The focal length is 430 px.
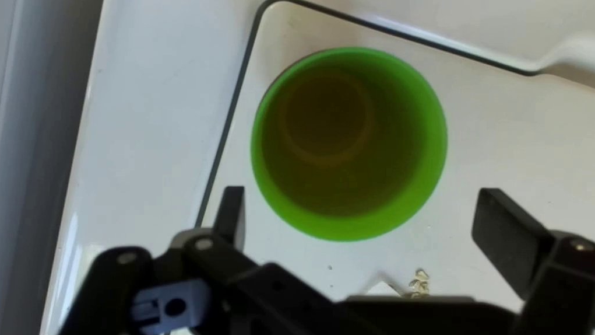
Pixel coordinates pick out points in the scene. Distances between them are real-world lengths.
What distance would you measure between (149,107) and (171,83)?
2.0 centimetres

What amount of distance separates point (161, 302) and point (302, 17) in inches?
7.52

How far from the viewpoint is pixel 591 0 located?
26.3cm

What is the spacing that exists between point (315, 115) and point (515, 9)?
5.32 inches

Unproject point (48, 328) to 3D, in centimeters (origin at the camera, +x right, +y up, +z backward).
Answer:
(-17.2, -11.1, -29.0)

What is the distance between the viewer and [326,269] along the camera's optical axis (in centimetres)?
29.8

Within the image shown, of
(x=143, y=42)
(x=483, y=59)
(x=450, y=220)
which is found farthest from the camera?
(x=450, y=220)

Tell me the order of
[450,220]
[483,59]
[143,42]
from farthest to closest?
[450,220] → [483,59] → [143,42]

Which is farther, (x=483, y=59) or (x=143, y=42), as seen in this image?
(x=483, y=59)

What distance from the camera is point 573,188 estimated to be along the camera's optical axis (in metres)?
0.30

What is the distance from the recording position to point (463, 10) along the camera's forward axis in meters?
0.26

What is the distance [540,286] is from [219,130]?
0.21 metres

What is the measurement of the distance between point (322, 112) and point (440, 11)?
0.09 m

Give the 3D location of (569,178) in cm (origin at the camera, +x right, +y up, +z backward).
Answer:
(18.1, -0.7, -29.5)

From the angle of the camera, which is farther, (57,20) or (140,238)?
(57,20)

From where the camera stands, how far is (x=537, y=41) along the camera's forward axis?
0.27 meters

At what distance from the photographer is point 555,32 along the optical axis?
0.27m

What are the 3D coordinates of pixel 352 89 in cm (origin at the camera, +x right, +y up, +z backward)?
(3.3, 4.8, -26.0)

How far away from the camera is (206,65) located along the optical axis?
25.3 centimetres

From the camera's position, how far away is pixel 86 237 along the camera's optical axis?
27.4 centimetres

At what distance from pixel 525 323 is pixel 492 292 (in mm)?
259

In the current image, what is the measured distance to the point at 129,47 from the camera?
243 millimetres

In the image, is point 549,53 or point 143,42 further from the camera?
point 549,53
